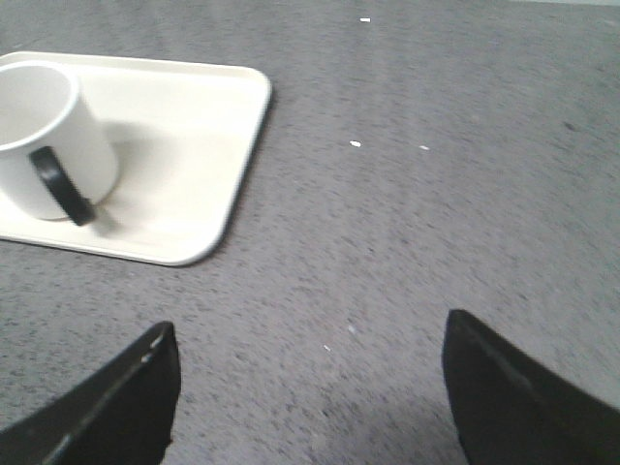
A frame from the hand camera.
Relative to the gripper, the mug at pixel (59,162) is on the left.
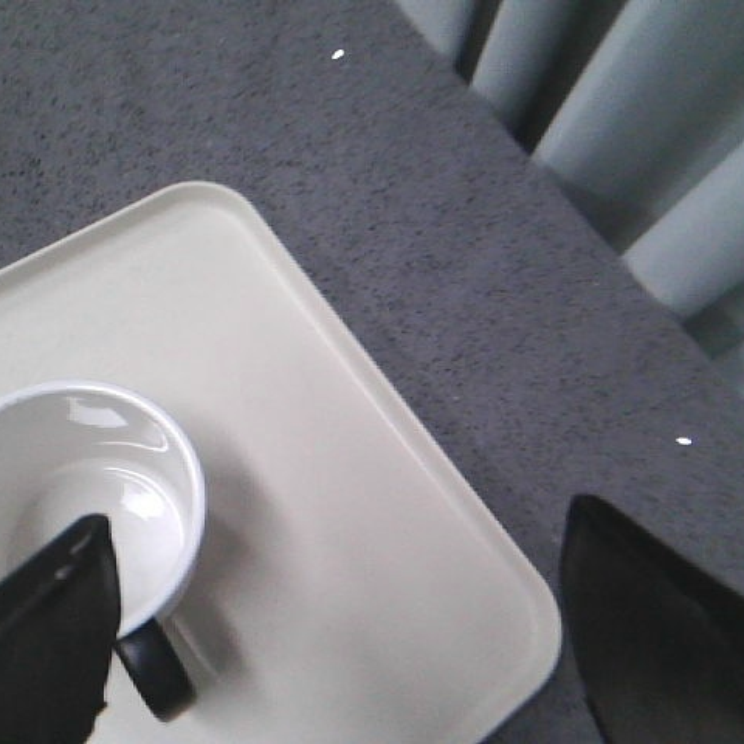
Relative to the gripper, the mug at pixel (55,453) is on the left.
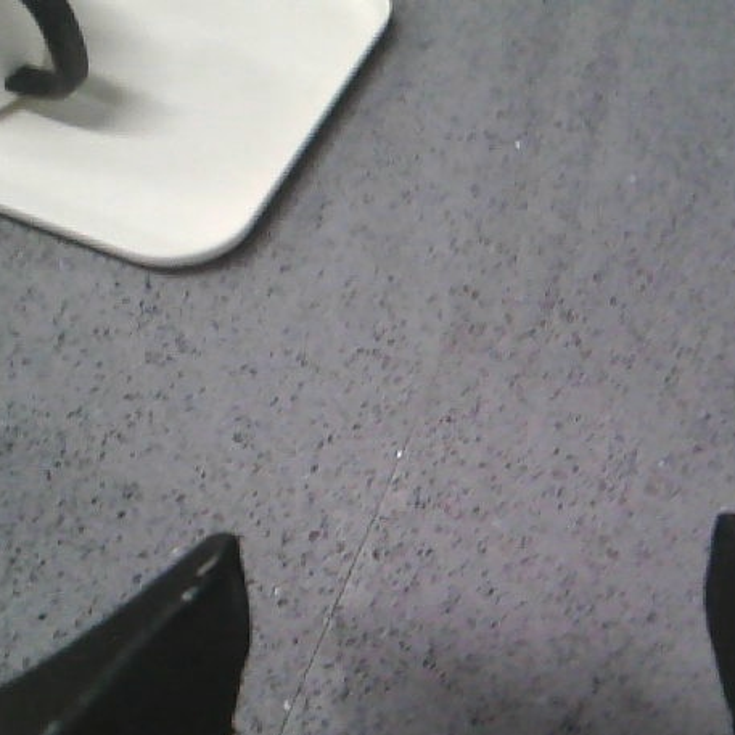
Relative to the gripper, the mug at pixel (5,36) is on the left.
